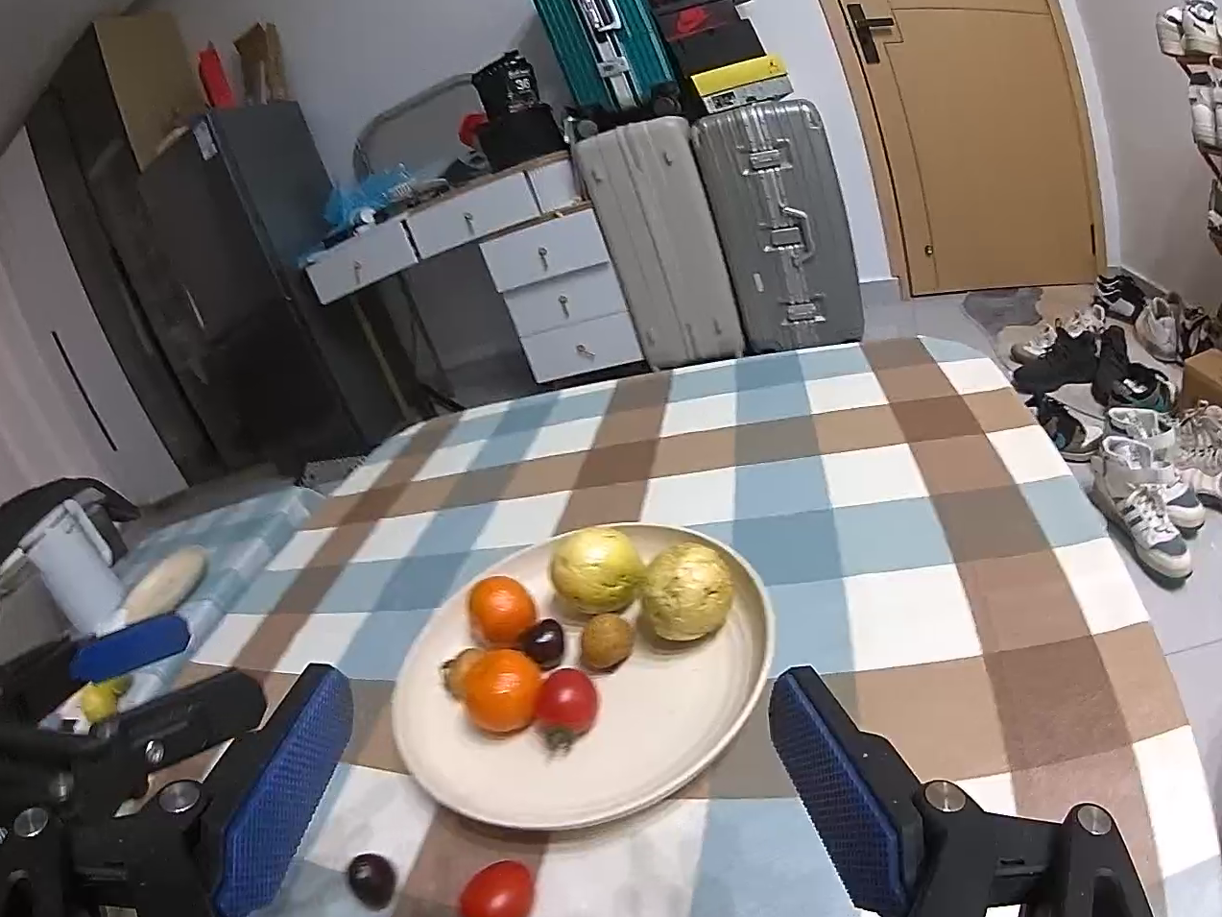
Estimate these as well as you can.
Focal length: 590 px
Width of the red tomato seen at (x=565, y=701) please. 0.028 m
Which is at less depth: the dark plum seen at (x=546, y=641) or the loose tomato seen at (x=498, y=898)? the loose tomato
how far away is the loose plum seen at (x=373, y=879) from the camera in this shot 0.216 m
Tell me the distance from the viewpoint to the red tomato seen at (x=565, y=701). 0.261 m
